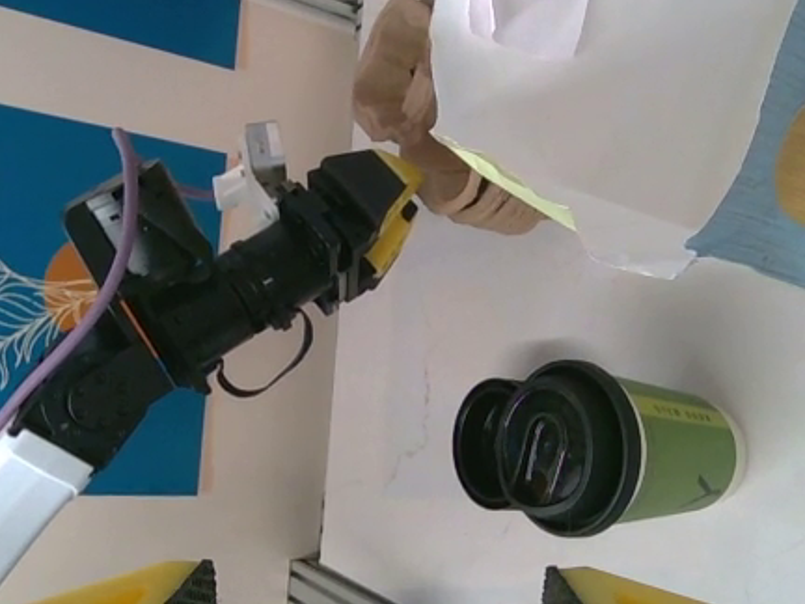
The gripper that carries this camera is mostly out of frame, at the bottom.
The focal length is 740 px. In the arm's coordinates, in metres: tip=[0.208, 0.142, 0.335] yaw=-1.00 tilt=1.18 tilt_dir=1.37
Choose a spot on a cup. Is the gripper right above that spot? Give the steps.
Cup: at (582, 448)
Where the gripper would land: right of the image
Error right in the image ≈ -0.169 m
Error up in the image ≈ 0.038 m
Image right, in the arm's axes = (cos(yaw), sin(yaw)) = (cos(-1.00), sin(-1.00)) = (0.540, -0.841)
Image up, in the arm's axes = (-sin(yaw), cos(yaw)) = (0.841, 0.540)
Move = error right · image right + error up · image up = -0.169 · (0.540, -0.841) + 0.038 · (0.841, 0.540) = (-0.059, 0.163) m
New position = tip + move = (0.208, 0.142) + (-0.059, 0.163) = (0.149, 0.305) m
Length of the move = √((-0.059)² + 0.163²) = 0.173 m
Lined up (within 0.02 m)? 0.173 ≥ 0.02, so no
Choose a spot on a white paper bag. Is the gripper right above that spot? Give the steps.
White paper bag: at (541, 10)
Where the gripper would land: right of the image
Error right in the image ≈ -0.058 m
Error up in the image ≈ 0.158 m
Image right, in the arm's axes = (cos(yaw), sin(yaw)) = (cos(-1.00), sin(-1.00)) = (0.540, -0.841)
Image up, in the arm's axes = (-sin(yaw), cos(yaw)) = (0.841, 0.540)
Move = error right · image right + error up · image up = -0.058 · (0.540, -0.841) + 0.158 · (0.841, 0.540) = (0.102, 0.134) m
New position = tip + move = (0.208, 0.142) + (0.102, 0.134) = (0.310, 0.276) m
Length of the move = √(0.102² + 0.134²) = 0.168 m
Lined up (within 0.02 m)? 0.168 ≥ 0.02, so no
